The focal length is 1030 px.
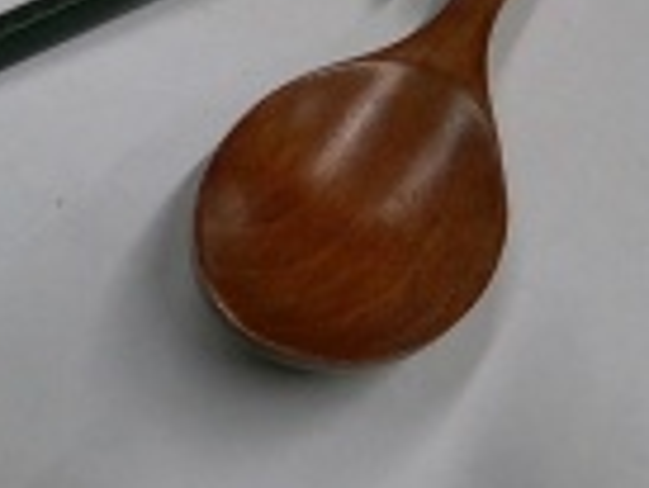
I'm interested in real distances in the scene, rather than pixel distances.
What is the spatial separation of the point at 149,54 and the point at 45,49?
0.017m

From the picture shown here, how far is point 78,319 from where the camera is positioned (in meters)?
0.138

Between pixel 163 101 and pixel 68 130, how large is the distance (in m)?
0.017

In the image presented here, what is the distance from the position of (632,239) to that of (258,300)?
0.074 meters

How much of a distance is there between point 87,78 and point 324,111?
42 mm

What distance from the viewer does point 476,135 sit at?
0.157 m

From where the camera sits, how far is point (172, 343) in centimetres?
14.0

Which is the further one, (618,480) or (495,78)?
(495,78)

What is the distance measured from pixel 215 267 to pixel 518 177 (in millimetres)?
67

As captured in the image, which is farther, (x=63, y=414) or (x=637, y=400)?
(x=637, y=400)

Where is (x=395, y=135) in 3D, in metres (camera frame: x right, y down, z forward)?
(0.010, -0.016, 0.150)

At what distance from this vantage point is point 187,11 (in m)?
0.181

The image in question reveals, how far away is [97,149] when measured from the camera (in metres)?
0.157

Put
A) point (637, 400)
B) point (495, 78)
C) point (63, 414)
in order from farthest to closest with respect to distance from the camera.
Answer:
point (495, 78), point (637, 400), point (63, 414)

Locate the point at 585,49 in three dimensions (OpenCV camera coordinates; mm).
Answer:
(48, -36, 198)

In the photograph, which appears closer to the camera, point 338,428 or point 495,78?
point 338,428

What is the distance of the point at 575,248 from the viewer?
0.168 m

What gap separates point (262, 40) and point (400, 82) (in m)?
0.033

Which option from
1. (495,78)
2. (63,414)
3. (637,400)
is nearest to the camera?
(63,414)

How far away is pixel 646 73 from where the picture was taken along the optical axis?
0.199 m

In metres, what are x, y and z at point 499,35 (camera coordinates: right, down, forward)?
(0.032, -0.039, 0.196)

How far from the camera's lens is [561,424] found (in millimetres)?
147

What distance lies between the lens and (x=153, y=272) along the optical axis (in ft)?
0.479
